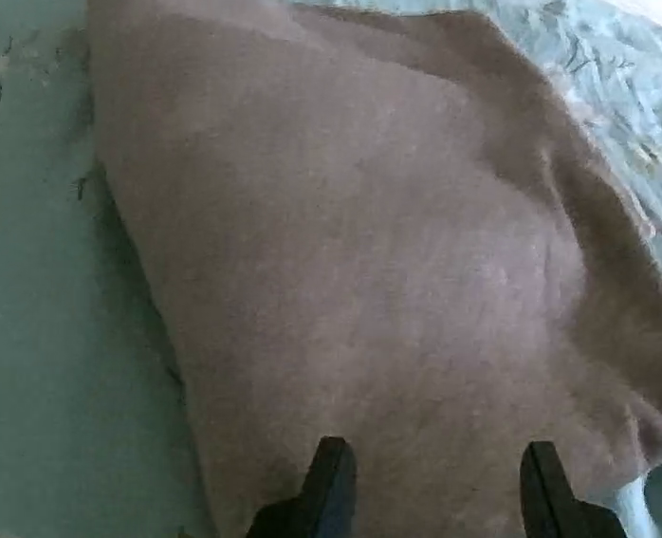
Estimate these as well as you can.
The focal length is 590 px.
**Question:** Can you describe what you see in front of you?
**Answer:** A large piece of soft, brownish-pink fabric fills most of the view, with some folds along its right side. To the left is a plain green surface, and a pale blue, textured or patterned material shows at the top right. Two dark gripper fingers reach in from the bottom edge.

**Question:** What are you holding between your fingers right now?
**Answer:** Nothing that I can see; my fingers are apart.

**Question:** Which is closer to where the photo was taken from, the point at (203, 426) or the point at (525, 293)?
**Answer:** point at (203, 426)

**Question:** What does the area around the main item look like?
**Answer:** There is a plain, dull green surface on the left and pale blue, textured or patterned material at the upper right.

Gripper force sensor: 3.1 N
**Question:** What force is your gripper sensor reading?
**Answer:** My gripper force sensor reads 3.1 N.

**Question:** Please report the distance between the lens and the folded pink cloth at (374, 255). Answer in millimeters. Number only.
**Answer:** 183

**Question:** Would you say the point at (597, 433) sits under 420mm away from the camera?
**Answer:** yep

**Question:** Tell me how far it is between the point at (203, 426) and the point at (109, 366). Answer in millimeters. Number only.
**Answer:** 41

